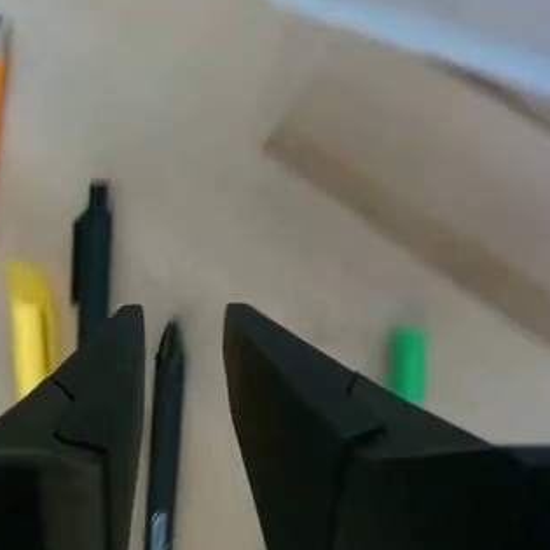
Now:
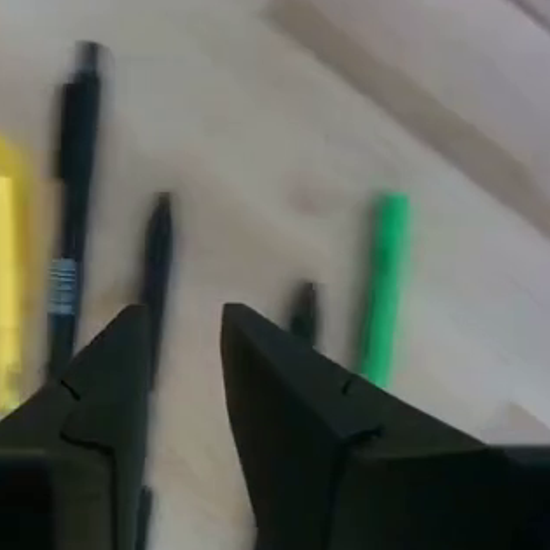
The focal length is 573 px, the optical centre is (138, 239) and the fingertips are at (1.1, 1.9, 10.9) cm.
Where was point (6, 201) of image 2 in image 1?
[30, 324]
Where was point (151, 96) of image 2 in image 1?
[160, 228]
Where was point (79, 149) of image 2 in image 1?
[91, 280]
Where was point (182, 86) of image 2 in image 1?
[189, 218]
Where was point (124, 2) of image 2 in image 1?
[133, 141]
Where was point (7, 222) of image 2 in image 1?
[31, 345]
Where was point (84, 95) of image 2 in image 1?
[95, 230]
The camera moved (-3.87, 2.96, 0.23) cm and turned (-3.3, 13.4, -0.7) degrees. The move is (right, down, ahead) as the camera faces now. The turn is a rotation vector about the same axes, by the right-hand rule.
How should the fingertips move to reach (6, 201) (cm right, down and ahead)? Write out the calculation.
In image 1: (30, 324)
Lens distortion: small
Corrected for the turn = (30, 324) rotated by (3.3, -13.4, 0.7) degrees = (-118, 293)
Parallax in x = -118 - 6 = -124 px
Pixels from centre = -118 - 138 = -256 px
Depth = (focal length * move right - pixels from centre * move ahead) / parallax = (573 * (-3.87) - (-256) * 0.23) / (-124) = (-2217.51 - (-58.88)) / (-124) = -2158.63 / (-124) = 17.4 cm
Right of the camera = (x - centre x) * depth / focal length = (6 - 138) * 17.4 / 573 = -4.0 cm
Down from the camera = (y - centre y) * depth / focal length = (201 - 239) * 17.4 / 573 = -1.2 cm
Offset = (right, down, depth) - fingertips = (-4.0, -1.2, 17.4) - (1.1, 1.9, 10.9) = (-5.1, -3.1, 6.5) cm
Between the fingers? no
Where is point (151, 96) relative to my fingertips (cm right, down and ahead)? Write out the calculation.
In image 1: (160, 228)
Lens distortion: small
Corrected for the turn = (160, 228) rotated by (3.3, -13.4, 0.7) degrees = (25, 194)
Parallax in x = 25 - 151 = -126 px
Pixels from centre = 25 - 138 = -113 px
Depth = (focal length * move right - pixels from centre * move ahead) / parallax = (573 * (-3.87) - (-113) * 0.23) / (-126) = (-2217.51 - (-25.99)) / (-126) = -2191.52 / (-126) = 17.4 cm
Right of the camera = (x - centre x) * depth / focal length = (151 - 138) * 17.4 / 573 = 0.4 cm
Down from the camera = (y - centre y) * depth / focal length = (96 - 239) * 17.4 / 573 = -4.3 cm
Offset = (right, down, depth) - fingertips = (0.4, -4.3, 17.4) - (1.1, 1.9, 10.9) = (-0.7, -6.2, 6.5) cm
Between the fingers? no
